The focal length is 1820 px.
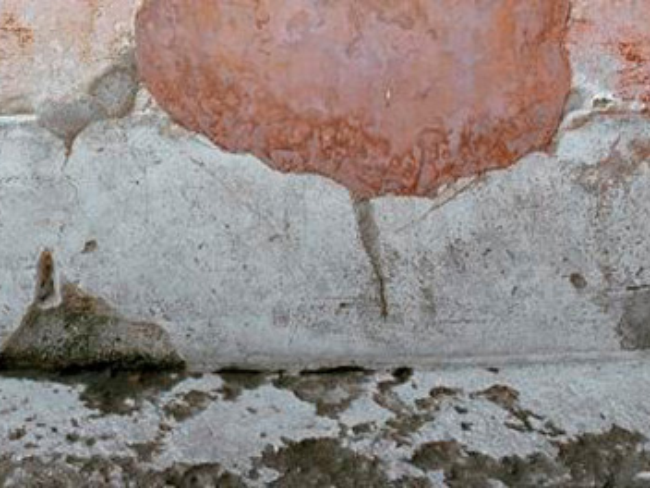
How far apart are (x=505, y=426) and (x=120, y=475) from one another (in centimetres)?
60

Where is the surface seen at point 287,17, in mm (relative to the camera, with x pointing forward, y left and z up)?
(2819, 59, 350)

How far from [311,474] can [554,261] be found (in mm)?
647

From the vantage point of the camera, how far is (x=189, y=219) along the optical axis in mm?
2869

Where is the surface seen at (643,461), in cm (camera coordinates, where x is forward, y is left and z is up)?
(262, -44, -30)

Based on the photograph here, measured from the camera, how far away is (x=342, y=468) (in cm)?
256

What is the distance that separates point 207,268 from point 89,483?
53 centimetres

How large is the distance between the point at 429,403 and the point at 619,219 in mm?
445

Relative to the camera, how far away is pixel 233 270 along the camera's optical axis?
290 cm

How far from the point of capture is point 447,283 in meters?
2.96

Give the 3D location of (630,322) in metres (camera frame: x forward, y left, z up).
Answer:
(3.01, -0.49, -0.13)

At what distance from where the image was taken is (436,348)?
2.98 meters

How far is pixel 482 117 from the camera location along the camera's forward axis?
2897 mm

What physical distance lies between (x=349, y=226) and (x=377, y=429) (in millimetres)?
369

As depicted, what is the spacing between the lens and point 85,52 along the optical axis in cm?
279

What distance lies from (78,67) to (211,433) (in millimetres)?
605

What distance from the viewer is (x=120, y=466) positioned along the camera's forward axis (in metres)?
2.53

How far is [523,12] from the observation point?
2.86 metres
